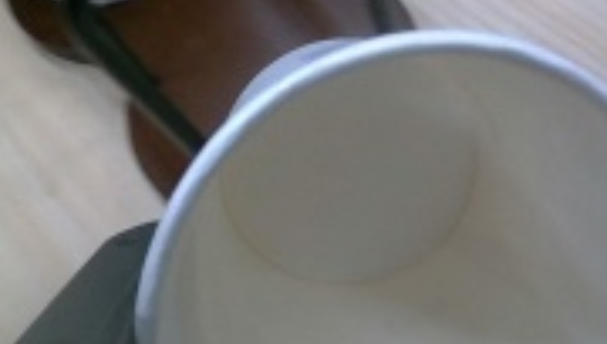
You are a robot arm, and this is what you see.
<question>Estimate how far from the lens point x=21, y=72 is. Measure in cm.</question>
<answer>30.8 cm.</answer>
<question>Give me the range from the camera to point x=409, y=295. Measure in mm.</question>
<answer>142 mm.</answer>
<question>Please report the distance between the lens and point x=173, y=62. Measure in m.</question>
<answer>0.273 m.</answer>
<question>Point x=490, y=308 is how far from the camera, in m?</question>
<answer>0.123 m.</answer>
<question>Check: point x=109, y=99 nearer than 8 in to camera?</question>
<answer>No.</answer>
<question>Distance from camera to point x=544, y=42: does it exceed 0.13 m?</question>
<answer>Yes.</answer>
